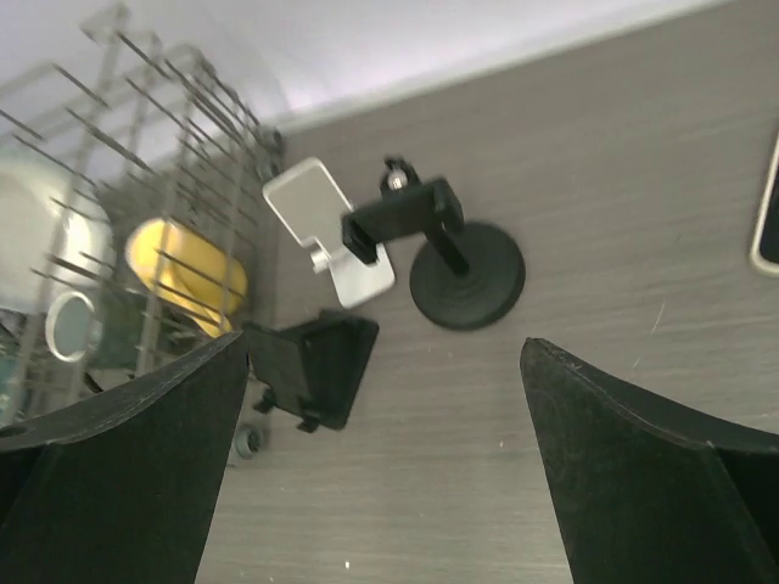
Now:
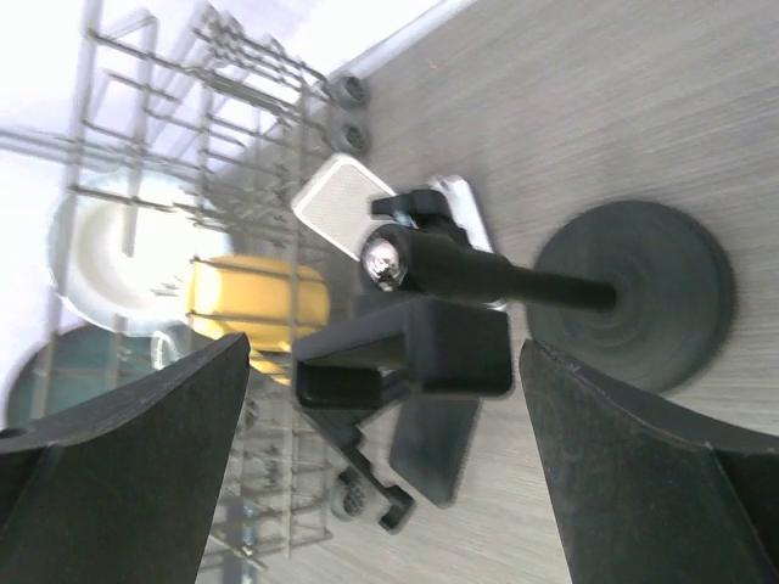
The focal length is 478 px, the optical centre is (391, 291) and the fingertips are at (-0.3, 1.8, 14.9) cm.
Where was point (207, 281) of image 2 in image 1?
[174, 231]
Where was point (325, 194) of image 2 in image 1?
[293, 184]
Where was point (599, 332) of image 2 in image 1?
[456, 286]
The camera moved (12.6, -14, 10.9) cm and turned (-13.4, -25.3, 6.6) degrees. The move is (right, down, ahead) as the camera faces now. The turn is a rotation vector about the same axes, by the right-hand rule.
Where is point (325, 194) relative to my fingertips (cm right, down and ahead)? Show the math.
In image 1: (293, 184)
Lens distortion: small
With the camera's turn undone = (293, 184) rotated by (13.4, 25.3, -6.6) degrees = (489, 56)
Disparity in x = 489 - 325 = 164 px
Pixels from centre = 489 - 391 = 98 px
Depth = (focal length * move right - pixels from centre * move ahead) / disparity = (478 * 12.6 - 98 * 10.9) / 164 = (6022.8 - 1068.2) / 164 = 4954.6 / 164 = 30.2 cm
Right of the camera = (x - centre x) * depth / focal length = (325 - 391) * 30.2 / 478 = -4.2 cm
Down from the camera = (y - centre y) * depth / focal length = (194 - 291) * 30.2 / 478 = -6.1 cm
Offset = (right, down, depth) - fingertips = (-4.2, -6.1, 30.2) - (-0.3, 1.8, 14.9) = (-3.9, -7.9, 15.3) cm
Between the fingers? no
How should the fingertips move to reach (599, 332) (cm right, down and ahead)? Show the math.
In image 1: (456, 286)
Lens distortion: small
With the camera's turn undone = (456, 286) rotated by (13.4, 25.3, -6.6) degrees = (701, 135)
Disparity in y = 135 - 332 = -197 px
Pixels from centre = 135 - 291 = -156 px
Depth = (focal length * move down - pixels from centre * move ahead) / disparity = (478 * (-14) - (-156) * 10.9) / (-197) = (-6692 - (-1700.4)) / (-197) = -4991.6 / (-197) = 25.3 cm
Right of the camera = (x - centre x) * depth / focal length = (599 - 391) * 25.3 / 478 = 11.0 cm
Down from the camera = (y - centre y) * depth / focal length = (332 - 291) * 25.3 / 478 = 2.2 cm
Offset = (right, down, depth) - fingertips = (11.0, 2.2, 25.3) - (-0.3, 1.8, 14.9) = (11.3, 0.4, 10.4) cm
Between the fingers? no
